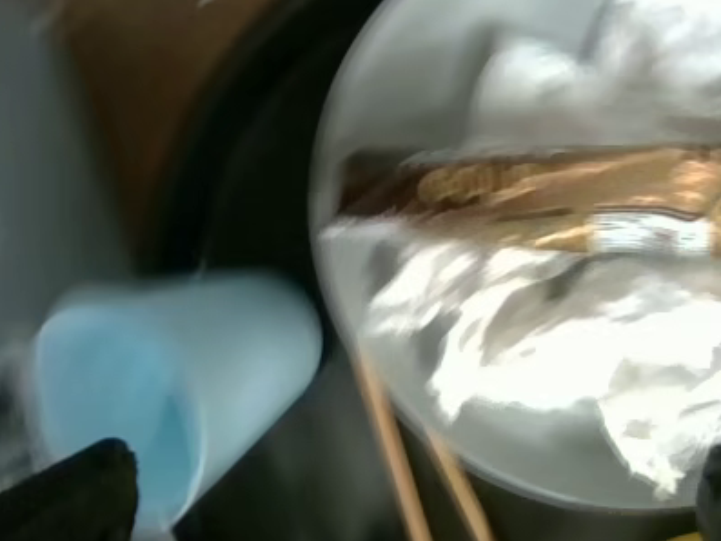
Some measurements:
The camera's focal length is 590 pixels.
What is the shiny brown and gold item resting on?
The round, pale dish
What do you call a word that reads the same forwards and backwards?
A word that reads the same both ways is called a palindrome.
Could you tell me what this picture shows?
A blurry close-up shows a light blue cup lying on its side next to a round, pale plate or lid-like disc holding crumpled silvery foil and a shiny brown and gold wrapper, with two thin wooden sticks below.
From the camera's point of view, which is nearer: the surface at (x=149, y=133) or the surface at (x=645, y=109)? Reply in plain English.
Measured from the camera, the closer of the surface at (x=149, y=133) and the surface at (x=645, y=109) is the surface at (x=645, y=109).
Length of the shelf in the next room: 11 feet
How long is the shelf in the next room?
The shelf in the next room is 11 feet long.
Quick one: depth of the wrapper at (x=658, y=204)? Reply in plain English.
Seen from the camera, the wrapper at (x=658, y=204) lies at a depth of 5.9 in.
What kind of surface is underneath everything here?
The things sit on something dark, nearly black, with a curved rim and a patch of brown beyond it.
